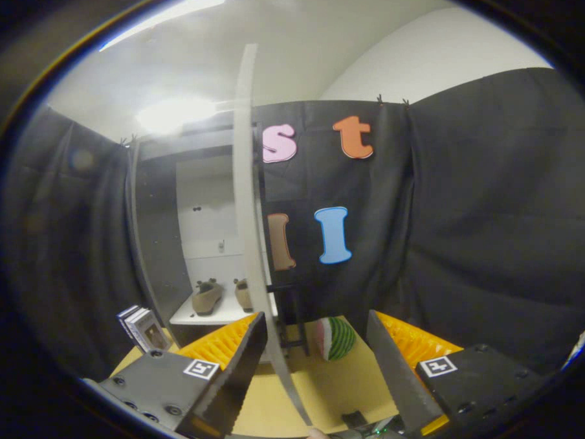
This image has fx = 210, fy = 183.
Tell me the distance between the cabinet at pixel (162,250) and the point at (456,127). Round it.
120 cm

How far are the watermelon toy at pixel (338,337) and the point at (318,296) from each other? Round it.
32 cm

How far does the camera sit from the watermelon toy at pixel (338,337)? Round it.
67 cm

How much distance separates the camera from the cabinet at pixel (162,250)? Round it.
60 cm

